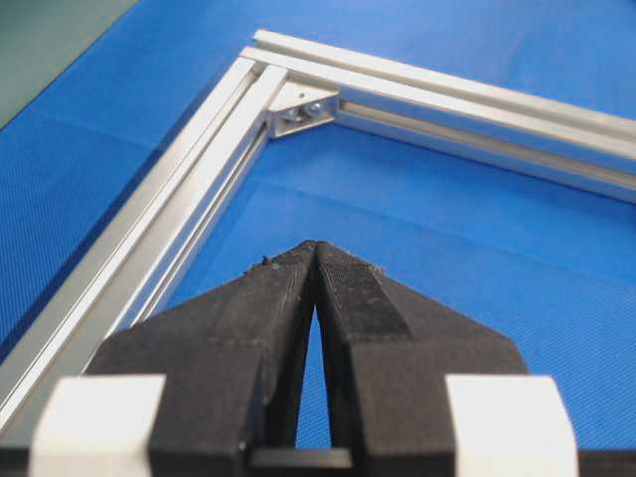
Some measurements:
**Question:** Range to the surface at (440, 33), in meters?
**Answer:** 0.412 meters

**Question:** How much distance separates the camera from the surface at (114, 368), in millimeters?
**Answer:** 71 millimeters

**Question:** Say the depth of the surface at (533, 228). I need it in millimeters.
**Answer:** 306 millimeters

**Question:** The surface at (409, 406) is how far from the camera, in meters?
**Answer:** 0.065 meters

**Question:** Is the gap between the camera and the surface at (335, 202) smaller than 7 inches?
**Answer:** No

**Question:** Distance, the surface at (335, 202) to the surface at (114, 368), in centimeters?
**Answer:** 24.4 centimeters

